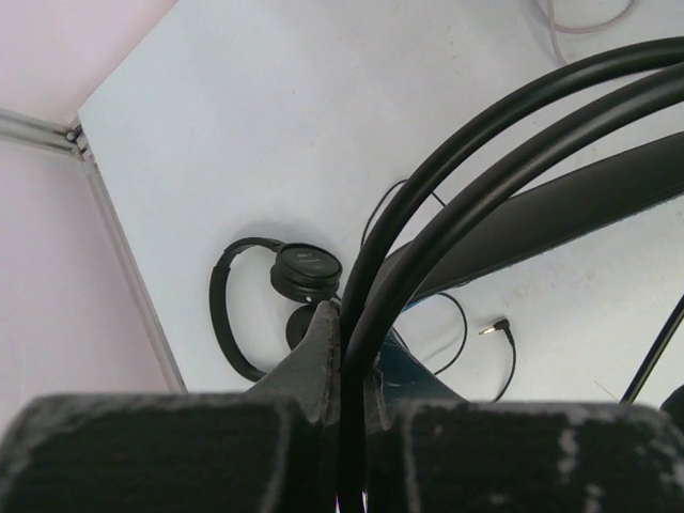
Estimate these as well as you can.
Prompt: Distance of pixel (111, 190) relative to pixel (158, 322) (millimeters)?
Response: ~197 mm

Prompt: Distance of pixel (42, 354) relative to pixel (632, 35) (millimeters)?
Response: ~680 mm

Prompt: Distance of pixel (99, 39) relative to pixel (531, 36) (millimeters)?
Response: ~539 mm

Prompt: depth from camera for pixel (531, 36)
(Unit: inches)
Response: ~16.0 in

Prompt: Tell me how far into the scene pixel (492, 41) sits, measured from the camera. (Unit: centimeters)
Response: ~42.3 cm

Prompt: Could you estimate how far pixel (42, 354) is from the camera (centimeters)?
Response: ~53.9 cm

